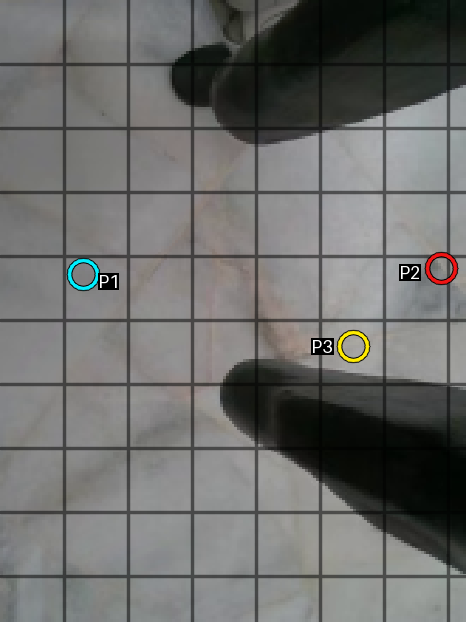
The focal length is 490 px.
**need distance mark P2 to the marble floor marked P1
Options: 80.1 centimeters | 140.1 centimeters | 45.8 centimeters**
45.8 centimeters

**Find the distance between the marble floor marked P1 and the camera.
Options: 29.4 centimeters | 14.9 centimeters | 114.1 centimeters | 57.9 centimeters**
57.9 centimeters

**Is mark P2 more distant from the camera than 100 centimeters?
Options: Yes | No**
No

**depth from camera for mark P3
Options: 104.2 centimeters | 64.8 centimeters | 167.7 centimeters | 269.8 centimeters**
64.8 centimeters

